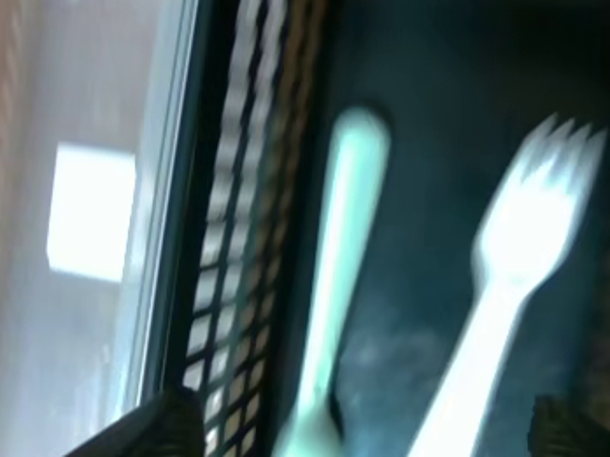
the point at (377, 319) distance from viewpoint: 21 centimeters
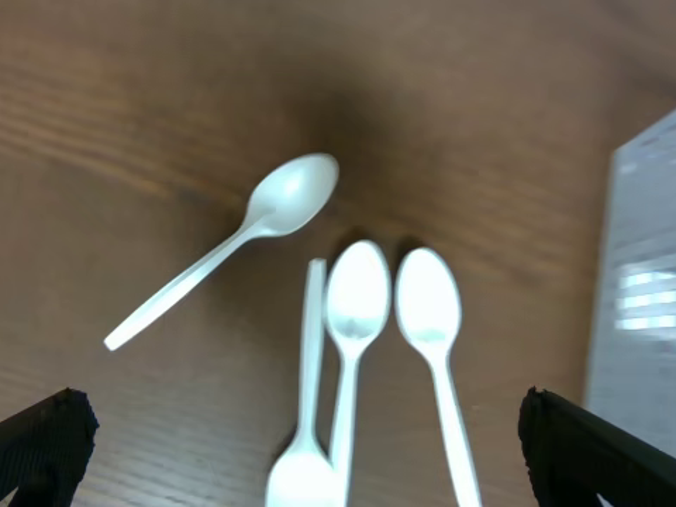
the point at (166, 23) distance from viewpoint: 30 centimeters
